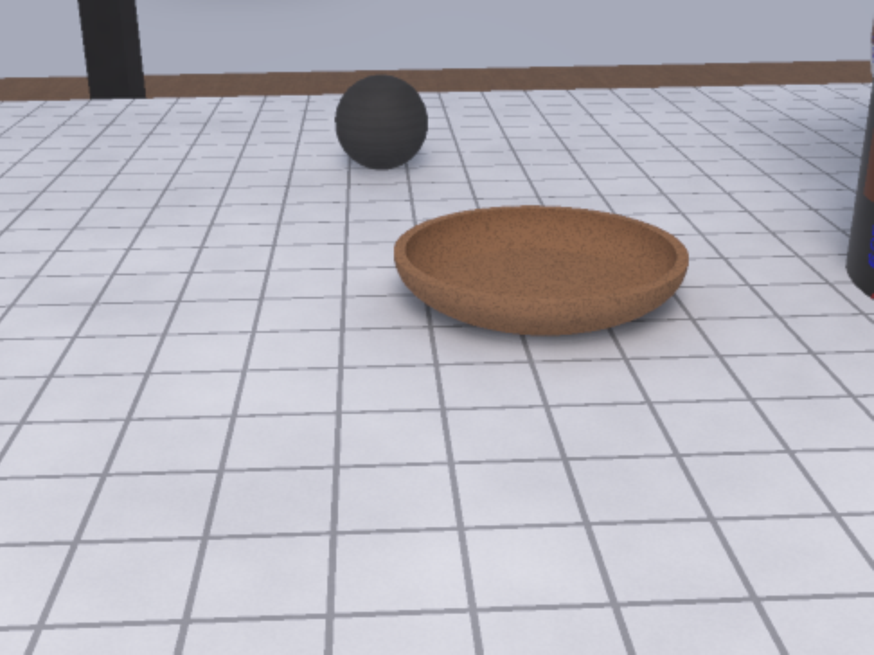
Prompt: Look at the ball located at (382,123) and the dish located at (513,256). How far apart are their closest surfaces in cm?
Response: 10 cm.

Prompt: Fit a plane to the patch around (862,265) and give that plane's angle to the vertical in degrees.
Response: 0 deg.

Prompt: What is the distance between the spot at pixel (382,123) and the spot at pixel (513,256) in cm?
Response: 12 cm.

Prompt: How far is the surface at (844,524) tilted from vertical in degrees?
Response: 90 deg.

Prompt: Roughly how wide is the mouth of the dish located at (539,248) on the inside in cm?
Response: 8 cm.

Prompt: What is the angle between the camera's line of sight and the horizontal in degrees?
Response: 23 deg.

